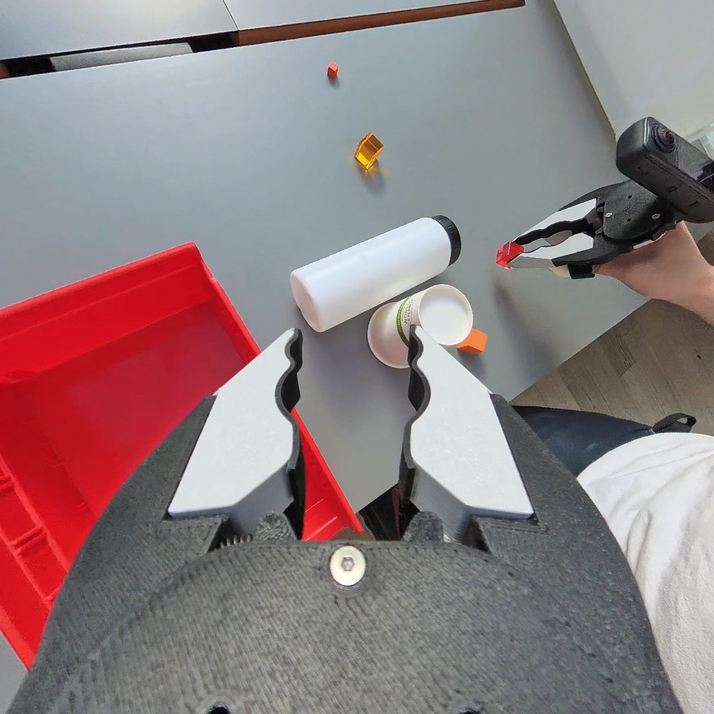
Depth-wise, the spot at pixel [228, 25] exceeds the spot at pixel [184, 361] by six centimetres.
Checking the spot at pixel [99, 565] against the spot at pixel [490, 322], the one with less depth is the spot at pixel [99, 565].
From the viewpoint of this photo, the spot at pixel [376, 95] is forty-three centimetres away.
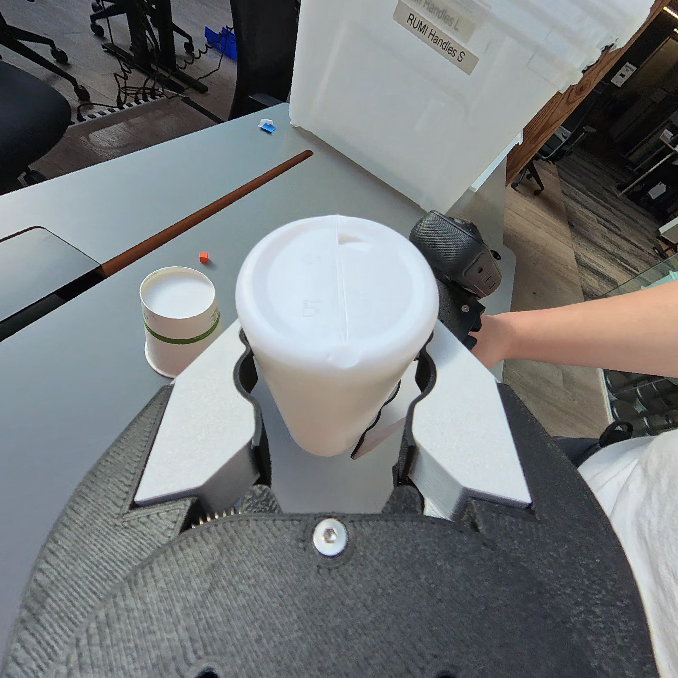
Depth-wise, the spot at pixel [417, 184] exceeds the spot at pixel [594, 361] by forty-one centimetres.
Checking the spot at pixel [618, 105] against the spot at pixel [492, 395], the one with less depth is the spot at pixel [492, 395].
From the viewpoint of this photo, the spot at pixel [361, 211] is sixty-three centimetres away.
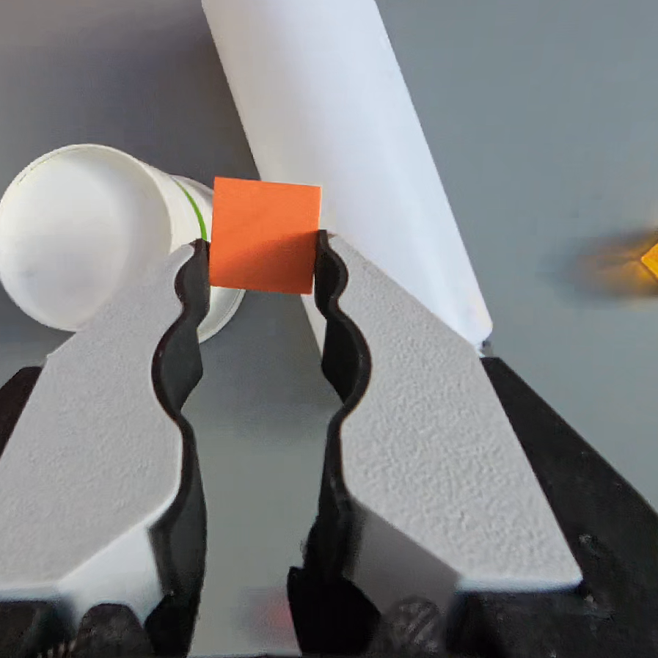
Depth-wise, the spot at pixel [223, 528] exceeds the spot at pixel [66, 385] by twenty-one centimetres.
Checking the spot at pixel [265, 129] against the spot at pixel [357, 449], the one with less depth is the spot at pixel [357, 449].
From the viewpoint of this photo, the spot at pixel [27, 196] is nineteen centimetres away.
